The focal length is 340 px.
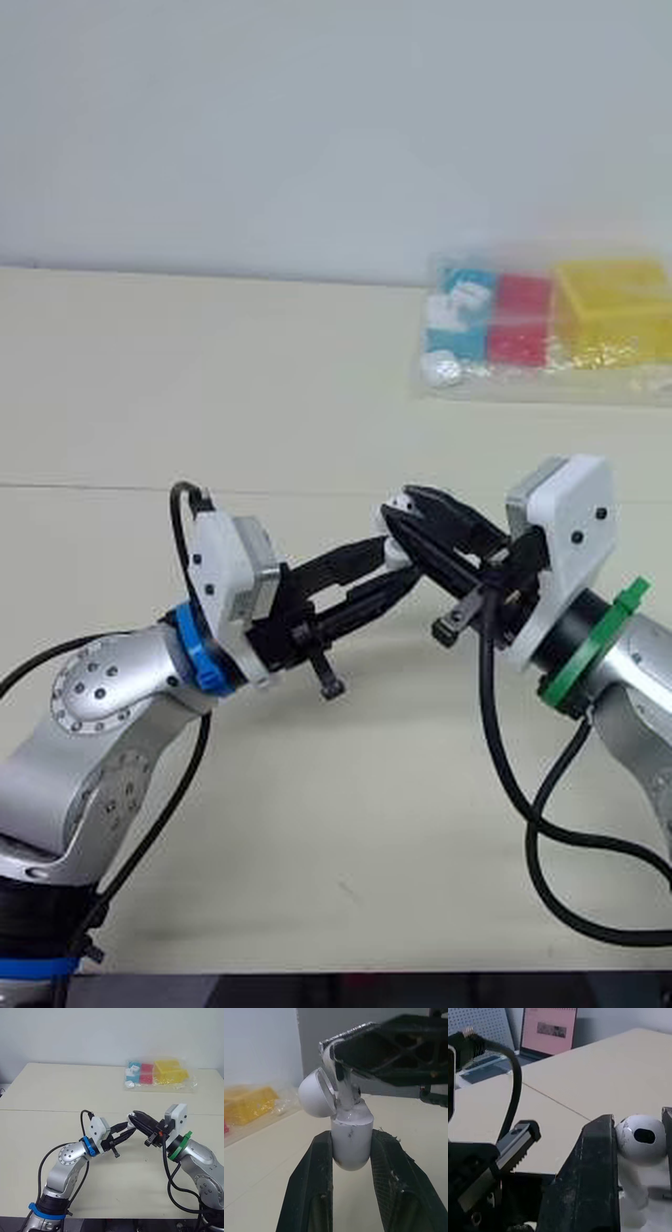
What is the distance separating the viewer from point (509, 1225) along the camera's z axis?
15.8cm

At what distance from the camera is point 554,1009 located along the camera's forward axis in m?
1.001

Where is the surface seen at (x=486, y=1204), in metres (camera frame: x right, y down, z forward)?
(-0.030, 0.035, 0.147)

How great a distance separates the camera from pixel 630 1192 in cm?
10.4

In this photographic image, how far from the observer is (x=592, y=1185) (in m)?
0.067

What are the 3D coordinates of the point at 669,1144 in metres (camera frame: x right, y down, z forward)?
(0.029, 0.007, 0.087)

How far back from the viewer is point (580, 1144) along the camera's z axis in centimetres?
7.9

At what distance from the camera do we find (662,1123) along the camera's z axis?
93mm

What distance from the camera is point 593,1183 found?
0.068 m

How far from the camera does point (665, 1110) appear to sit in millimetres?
92

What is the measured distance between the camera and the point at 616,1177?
6.9 cm
